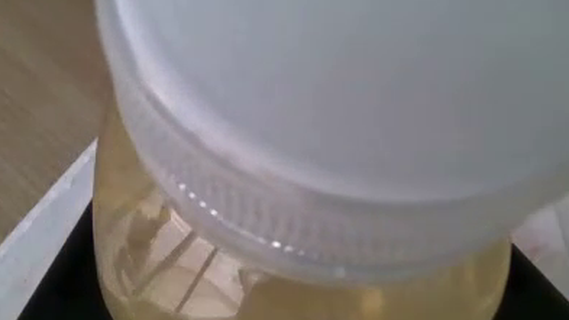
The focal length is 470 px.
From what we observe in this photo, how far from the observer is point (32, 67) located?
30.5 centimetres

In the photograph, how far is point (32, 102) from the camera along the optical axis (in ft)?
0.955

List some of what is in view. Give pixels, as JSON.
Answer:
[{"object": "white cap", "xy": [374, 64]}, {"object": "bottle", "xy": [301, 296]}]

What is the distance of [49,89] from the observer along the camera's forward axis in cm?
29.8

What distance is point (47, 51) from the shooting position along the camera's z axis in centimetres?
31.3

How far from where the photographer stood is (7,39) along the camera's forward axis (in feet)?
1.031
